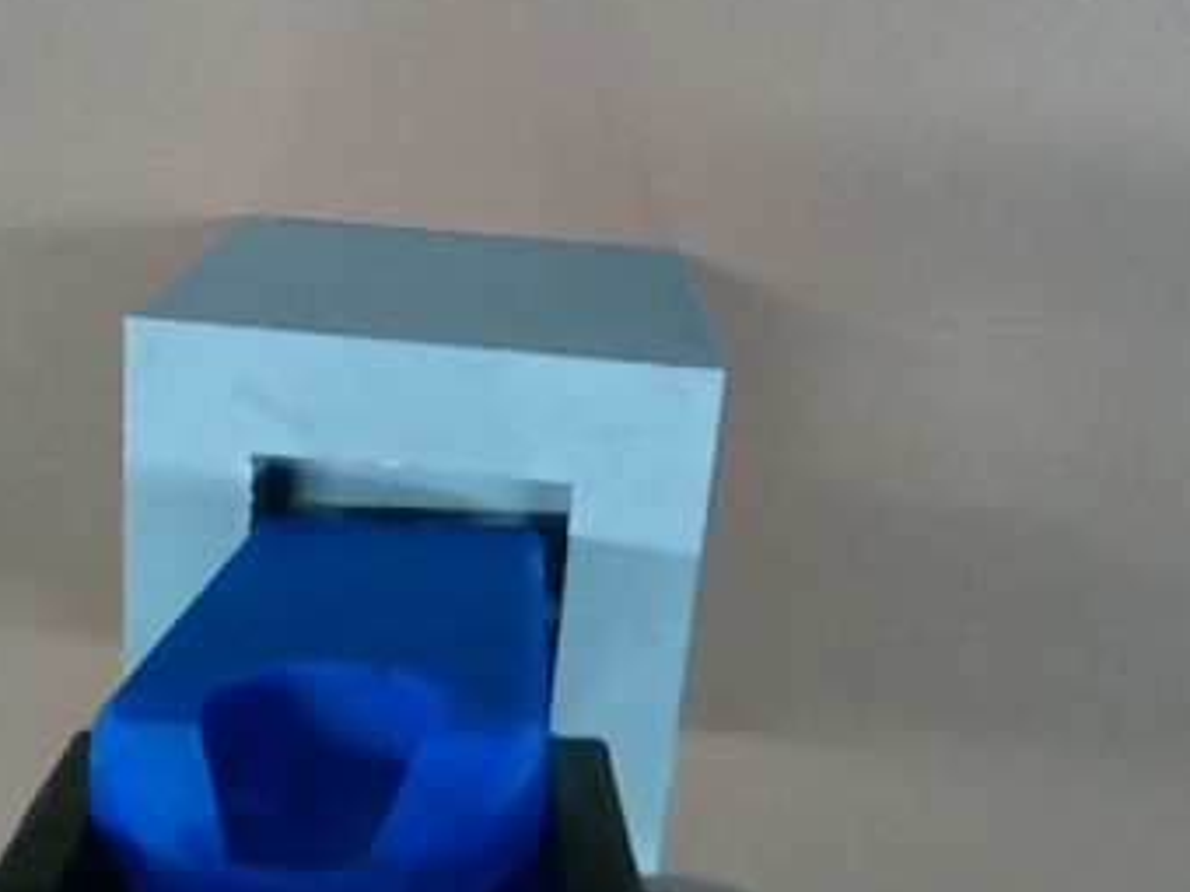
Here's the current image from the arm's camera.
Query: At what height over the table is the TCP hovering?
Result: 13 cm.
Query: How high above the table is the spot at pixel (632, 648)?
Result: 7 cm.
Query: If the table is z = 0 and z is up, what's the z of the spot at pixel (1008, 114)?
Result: 0 cm.
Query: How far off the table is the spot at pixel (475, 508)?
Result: 7 cm.
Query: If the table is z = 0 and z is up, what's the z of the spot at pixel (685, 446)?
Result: 7 cm.
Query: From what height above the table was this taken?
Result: 27 cm.
